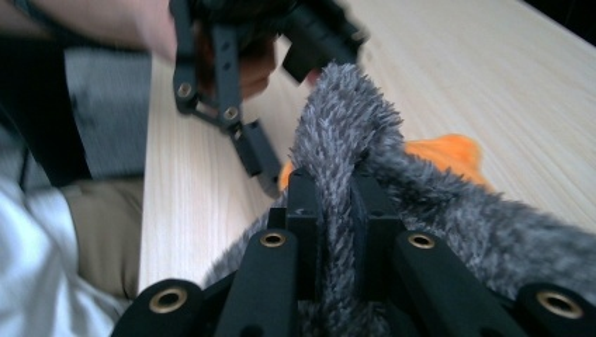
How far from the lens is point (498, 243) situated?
0.281 ft

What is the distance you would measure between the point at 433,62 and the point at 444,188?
0.354 metres

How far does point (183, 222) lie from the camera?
9.01 inches

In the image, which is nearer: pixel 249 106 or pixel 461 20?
pixel 249 106

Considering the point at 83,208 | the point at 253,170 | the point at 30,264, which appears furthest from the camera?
the point at 83,208

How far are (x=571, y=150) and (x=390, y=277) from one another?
0.344 meters

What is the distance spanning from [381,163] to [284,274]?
50mm

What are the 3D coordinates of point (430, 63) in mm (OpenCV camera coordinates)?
(170, -135, 386)

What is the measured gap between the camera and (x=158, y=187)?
0.812 ft

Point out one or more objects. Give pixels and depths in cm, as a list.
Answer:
- grey cloth [423,211]: 9.5 cm

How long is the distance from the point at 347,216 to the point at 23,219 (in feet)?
1.023

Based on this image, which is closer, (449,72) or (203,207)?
(203,207)

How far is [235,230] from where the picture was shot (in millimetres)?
227

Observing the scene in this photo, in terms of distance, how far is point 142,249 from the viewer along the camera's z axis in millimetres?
214

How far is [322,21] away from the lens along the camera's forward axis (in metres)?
0.171

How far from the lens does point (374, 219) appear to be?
6.7 cm

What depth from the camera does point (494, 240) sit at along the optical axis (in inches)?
3.38

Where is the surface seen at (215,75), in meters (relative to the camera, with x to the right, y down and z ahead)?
(-0.038, -0.044, 0.141)
